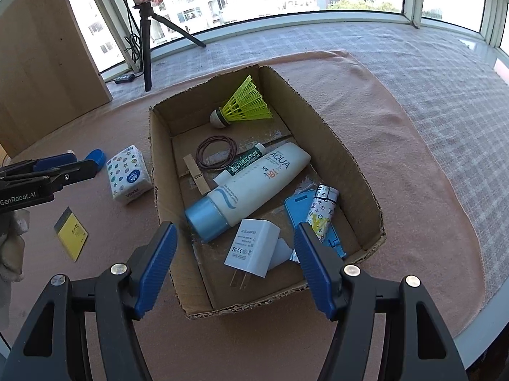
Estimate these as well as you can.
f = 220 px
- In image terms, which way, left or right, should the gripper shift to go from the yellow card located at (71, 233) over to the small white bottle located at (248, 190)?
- right
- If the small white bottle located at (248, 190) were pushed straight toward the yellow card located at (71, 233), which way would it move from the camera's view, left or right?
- left
